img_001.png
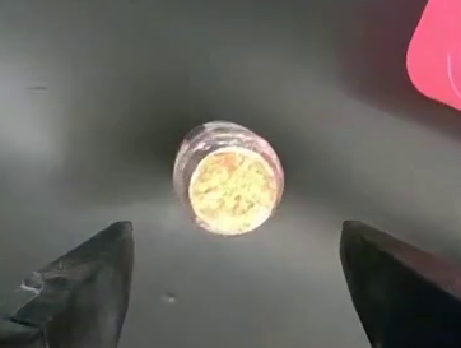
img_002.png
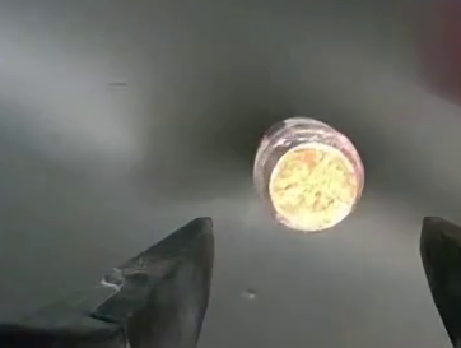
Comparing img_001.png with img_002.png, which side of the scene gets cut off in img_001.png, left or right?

left

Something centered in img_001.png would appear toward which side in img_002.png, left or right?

right

